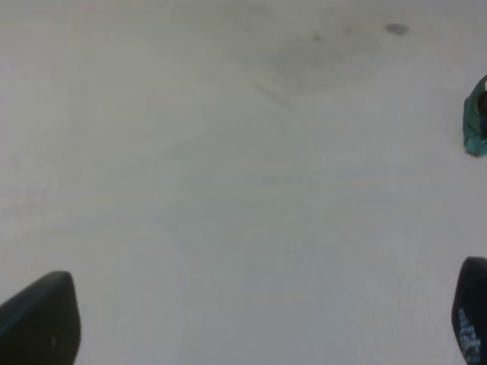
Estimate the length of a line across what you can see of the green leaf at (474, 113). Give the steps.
Physical size: about 6.4 cm
Edges: (474, 87), (474, 156)
Size in pixels = 156 - 87 = 69 px
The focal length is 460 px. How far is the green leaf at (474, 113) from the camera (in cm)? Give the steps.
Distance from the camera = focal length * physical size / size in pixels = 460 * 6.4 / 69 = 42.7 cm
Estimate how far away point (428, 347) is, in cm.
34.6
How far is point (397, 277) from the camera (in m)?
0.374
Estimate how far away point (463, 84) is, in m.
0.487
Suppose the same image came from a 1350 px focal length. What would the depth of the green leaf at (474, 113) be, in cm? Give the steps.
Distance from the camera = focal length * physical size / size in pixels = 1350 * 6.4 / 69 = 125.2 cm
